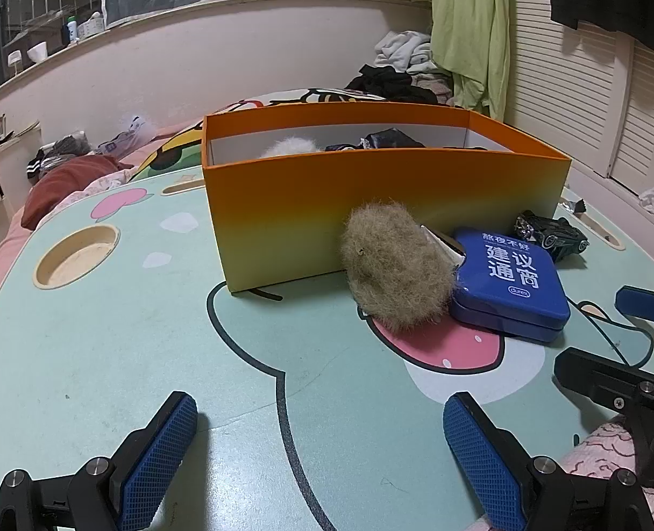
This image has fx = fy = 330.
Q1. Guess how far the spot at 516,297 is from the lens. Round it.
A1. about 14 centimetres

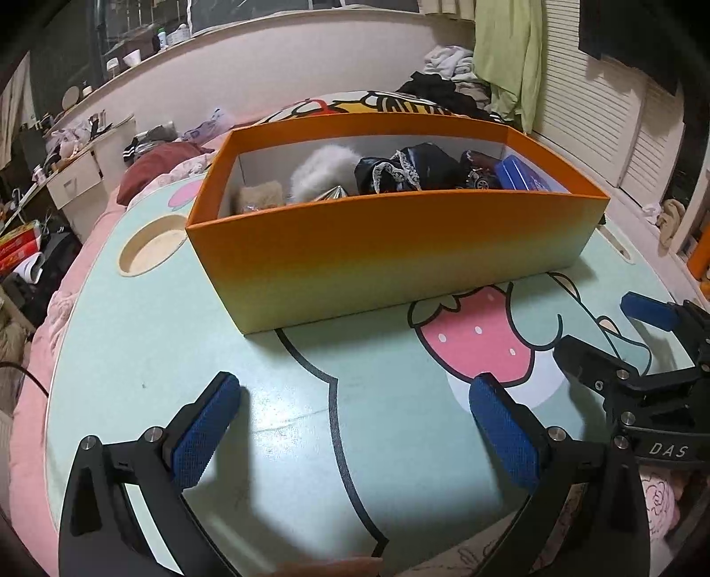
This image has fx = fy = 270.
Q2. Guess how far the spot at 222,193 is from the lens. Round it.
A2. about 14 centimetres

